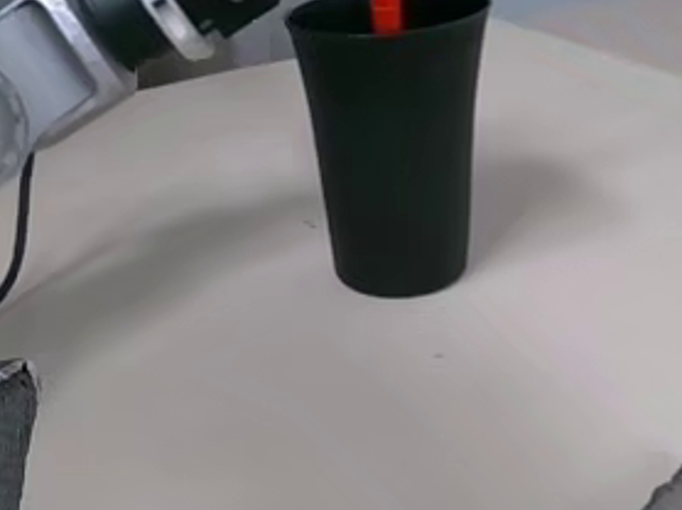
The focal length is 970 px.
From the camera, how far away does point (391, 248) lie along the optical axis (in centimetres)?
41.3

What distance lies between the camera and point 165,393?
36.5 cm

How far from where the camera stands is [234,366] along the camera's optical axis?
14.96 inches

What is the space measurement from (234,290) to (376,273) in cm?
6.6

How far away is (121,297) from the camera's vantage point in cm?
43.8

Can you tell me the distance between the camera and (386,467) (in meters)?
0.32

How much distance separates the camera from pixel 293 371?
1.224ft

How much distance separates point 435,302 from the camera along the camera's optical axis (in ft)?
1.36

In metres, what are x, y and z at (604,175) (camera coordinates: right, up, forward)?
(0.136, 0.041, 0.518)

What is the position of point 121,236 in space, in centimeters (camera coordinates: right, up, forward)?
(-11.3, 0.9, 49.7)

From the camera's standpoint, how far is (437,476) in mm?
307

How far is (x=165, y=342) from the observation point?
0.40 meters

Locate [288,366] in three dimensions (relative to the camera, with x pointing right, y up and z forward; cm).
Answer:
(-2.1, -4.4, 37.7)
